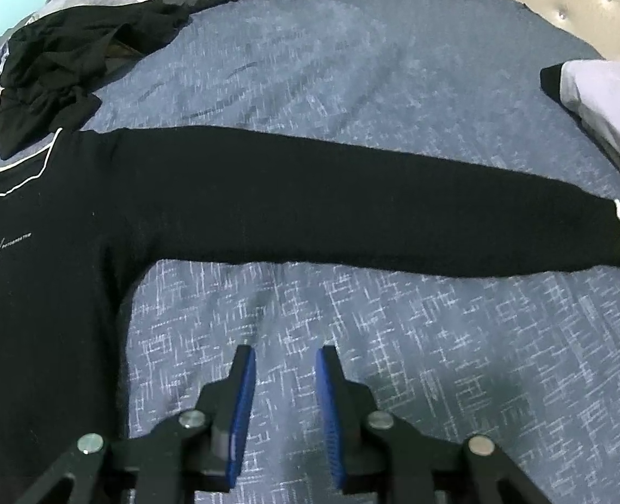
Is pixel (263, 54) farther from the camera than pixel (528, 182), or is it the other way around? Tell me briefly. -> Farther: pixel (263, 54)
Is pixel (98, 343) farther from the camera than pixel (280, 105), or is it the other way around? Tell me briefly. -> Farther: pixel (280, 105)
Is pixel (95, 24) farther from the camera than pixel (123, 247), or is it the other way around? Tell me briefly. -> Farther: pixel (95, 24)
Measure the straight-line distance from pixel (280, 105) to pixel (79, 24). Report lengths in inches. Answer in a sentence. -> That's roughly 21.9 inches.
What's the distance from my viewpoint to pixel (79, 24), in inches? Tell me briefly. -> Close to 17.5 inches.
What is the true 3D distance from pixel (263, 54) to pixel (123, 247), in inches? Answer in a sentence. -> It's about 13.7 inches.
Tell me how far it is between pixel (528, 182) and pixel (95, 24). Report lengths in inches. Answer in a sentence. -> They're about 30.8 inches apart.
